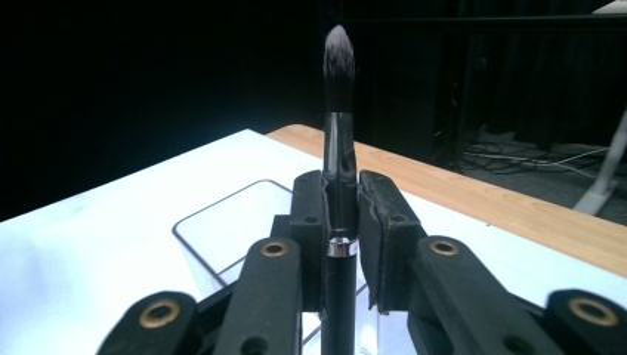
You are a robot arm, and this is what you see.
Any idea how far the point at (370, 52) is from the makeup brush seen at (340, 148)? 154 cm
Tell me how far into the scene the makeup brush seen at (340, 148) sits, measured from the camera. 9 cm
How far is the point at (581, 160) to the point at (376, 40)? 123 cm
Need to know if the point at (315, 215) is further from the camera than the point at (370, 52). No
The point at (376, 40) — depth? 149 cm
Estimate the distance between the camera and the point at (527, 52). 165 cm
How long would a straight line from the point at (368, 64) to the point at (385, 99) be? 19 cm
Please report the distance between the lens and the point at (385, 99). 161 cm
